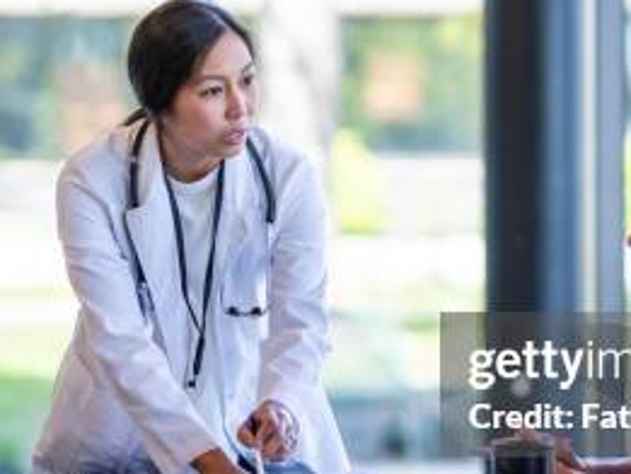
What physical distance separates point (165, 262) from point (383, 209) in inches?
162

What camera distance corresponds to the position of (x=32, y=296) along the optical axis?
407 inches

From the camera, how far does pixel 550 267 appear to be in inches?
398

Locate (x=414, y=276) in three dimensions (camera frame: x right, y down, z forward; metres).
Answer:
(0.29, 0.12, 10.88)

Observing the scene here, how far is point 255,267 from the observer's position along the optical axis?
6934 millimetres

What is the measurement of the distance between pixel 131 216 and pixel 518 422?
10.5 feet

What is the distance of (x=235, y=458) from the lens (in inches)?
261

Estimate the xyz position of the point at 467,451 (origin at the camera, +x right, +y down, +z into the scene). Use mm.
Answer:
(443, 622, 10716)

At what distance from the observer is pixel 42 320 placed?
34.0 feet

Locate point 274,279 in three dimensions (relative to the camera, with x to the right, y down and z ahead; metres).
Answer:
(-0.08, 0.08, 6.95)

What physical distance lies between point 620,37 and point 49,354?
6.05ft

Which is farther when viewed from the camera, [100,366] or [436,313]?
[436,313]

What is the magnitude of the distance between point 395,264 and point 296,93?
1.95ft

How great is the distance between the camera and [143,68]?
6.87 meters

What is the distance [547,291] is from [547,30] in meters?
0.72

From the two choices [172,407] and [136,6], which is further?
[136,6]

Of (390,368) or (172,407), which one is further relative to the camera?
(390,368)

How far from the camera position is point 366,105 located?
35.5ft

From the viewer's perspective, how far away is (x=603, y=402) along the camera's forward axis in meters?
9.67

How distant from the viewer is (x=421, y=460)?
36.3 ft

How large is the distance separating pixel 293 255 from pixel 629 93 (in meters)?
3.75
